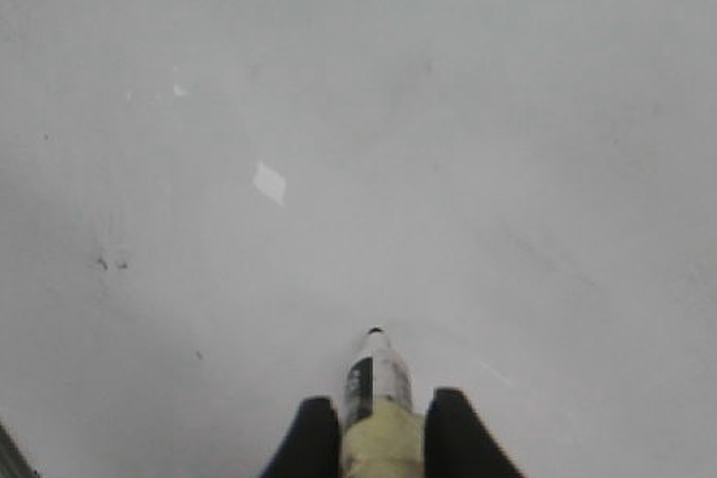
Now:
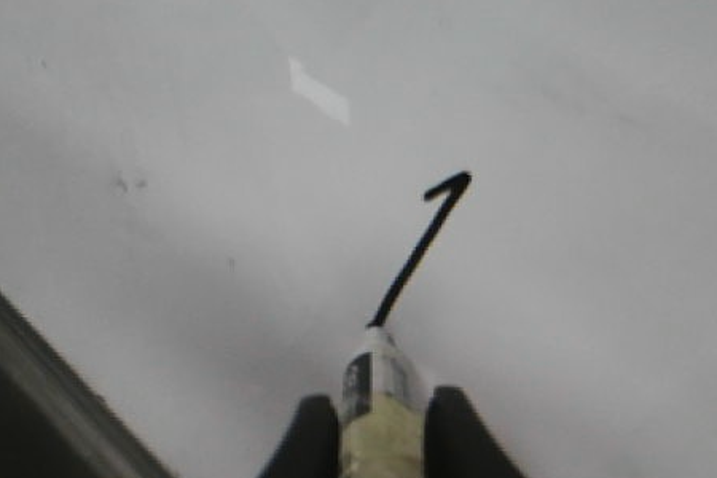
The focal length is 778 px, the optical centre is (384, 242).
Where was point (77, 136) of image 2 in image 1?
[65, 209]
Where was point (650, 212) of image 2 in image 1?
[604, 370]
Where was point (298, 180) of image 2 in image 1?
[279, 287]
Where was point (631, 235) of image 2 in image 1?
[585, 388]
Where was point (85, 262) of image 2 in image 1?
[47, 332]
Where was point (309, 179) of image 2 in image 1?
[290, 287]
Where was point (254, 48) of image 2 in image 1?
[256, 159]
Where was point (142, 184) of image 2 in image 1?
[122, 266]
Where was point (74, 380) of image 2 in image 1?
[11, 450]
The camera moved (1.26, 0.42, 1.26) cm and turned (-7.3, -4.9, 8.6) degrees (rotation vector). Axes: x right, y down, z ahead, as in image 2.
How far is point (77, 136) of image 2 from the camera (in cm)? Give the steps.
Match in image 1: (65, 209)
Lens distortion: small
Without the rotation = (65, 209) rotated by (7.3, 4.9, -8.6) degrees = (129, 154)
Parallax in x = 129 - 77 = 52 px
Pixels from centre = 129 - 384 = -255 px
Depth = (focal length * move right - pixels from centre * move ahead) / parallax = (778 * 1.26 - (-255) * 1.26) / 52 = (980.28 - (-321.3)) / 52 = 1301.58 / 52 = 25.0 cm
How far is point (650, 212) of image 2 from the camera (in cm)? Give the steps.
Match in image 1: (604, 370)
Lens distortion: small
Without the rotation = (604, 370) rotated by (7.3, 4.9, -8.6) degrees = (685, 232)
Parallax in x = 685 - 650 = 35 px
Pixels from centre = 685 - 384 = 301 px
Depth = (focal length * move right - pixels from centre * move ahead) / parallax = (778 * 1.26 - 301 * 1.26) / 35 = (980.28 - 379.26) / 35 = 601.02 / 35 = 17.2 cm
